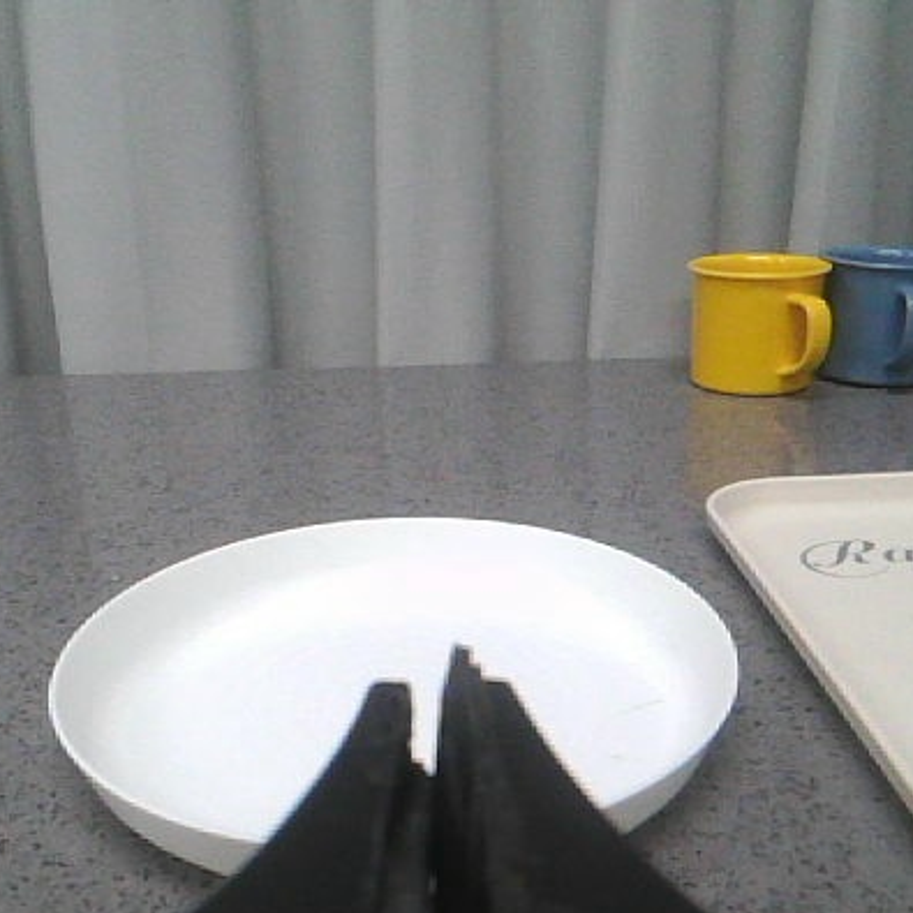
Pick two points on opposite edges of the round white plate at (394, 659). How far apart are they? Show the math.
Real size: about 18.1 cm
Opposite edges: (52, 723), (737, 648)
Size in the image = sqrt((737 - 52)^2 + (723 - 648)^2) = 689 px
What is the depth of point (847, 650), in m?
0.34
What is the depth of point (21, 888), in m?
0.26
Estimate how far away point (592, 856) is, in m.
0.08
